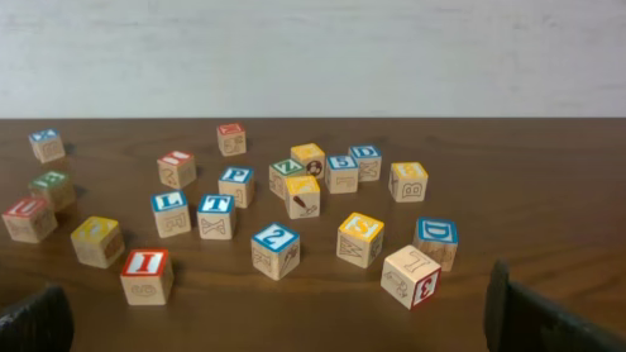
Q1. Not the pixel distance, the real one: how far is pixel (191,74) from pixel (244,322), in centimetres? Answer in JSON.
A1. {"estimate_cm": 40.5}

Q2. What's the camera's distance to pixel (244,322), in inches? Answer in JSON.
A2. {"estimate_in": 11.8}

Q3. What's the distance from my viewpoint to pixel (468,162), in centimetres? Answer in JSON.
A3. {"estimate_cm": 52.1}

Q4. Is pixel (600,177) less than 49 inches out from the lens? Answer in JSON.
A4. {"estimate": true}

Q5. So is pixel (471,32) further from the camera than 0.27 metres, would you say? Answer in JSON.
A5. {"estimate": true}

